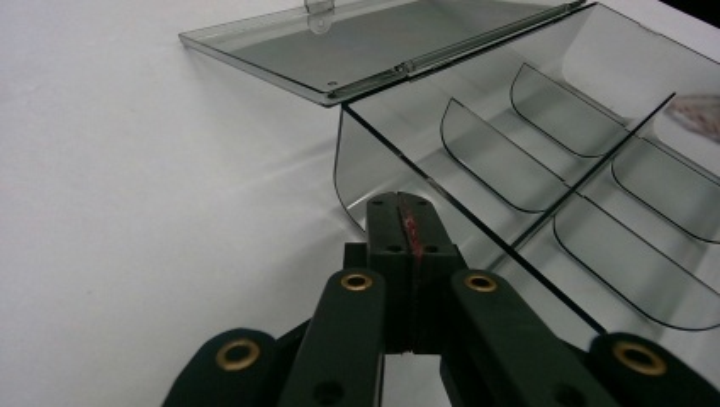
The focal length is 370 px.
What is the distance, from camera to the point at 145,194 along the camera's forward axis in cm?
13.2

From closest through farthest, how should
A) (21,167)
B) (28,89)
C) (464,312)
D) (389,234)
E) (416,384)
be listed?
(464,312)
(389,234)
(416,384)
(21,167)
(28,89)

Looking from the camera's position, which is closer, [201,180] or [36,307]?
[36,307]

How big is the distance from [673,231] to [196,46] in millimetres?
246

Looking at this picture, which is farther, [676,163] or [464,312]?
[676,163]

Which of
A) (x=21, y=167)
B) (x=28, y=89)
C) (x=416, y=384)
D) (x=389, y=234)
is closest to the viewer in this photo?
(x=389, y=234)

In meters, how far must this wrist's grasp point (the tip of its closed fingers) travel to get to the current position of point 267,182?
0.058

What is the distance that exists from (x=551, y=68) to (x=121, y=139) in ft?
0.816

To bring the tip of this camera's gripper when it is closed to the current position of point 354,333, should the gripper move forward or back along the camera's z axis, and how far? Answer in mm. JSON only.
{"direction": "back", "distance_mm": 56}

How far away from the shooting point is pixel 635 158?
0.643ft

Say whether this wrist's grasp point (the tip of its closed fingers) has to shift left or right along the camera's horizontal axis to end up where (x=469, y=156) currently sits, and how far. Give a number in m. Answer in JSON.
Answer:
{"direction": "right", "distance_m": 0.042}

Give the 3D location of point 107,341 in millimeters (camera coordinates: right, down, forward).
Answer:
(-70, 38, 101)

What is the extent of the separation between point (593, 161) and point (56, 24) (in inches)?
10.96

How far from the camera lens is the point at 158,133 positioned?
151 millimetres

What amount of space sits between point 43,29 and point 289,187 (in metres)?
0.151

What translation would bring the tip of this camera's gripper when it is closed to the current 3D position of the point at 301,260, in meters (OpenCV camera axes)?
(-0.030, 0.012, 0.013)

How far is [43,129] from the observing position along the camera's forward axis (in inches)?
5.56

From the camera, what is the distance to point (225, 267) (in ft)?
0.395

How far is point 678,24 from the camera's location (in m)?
0.332

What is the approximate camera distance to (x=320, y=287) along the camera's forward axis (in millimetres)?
122

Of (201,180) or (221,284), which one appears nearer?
(221,284)

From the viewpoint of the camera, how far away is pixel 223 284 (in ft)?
0.384

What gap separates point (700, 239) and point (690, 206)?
0.072 feet

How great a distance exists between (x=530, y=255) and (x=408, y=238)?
0.270ft

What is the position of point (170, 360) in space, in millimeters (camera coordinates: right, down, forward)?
(-53, 43, 101)

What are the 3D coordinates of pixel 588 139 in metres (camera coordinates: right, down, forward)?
(0.124, -0.035, 0.199)

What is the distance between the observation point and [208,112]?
162mm
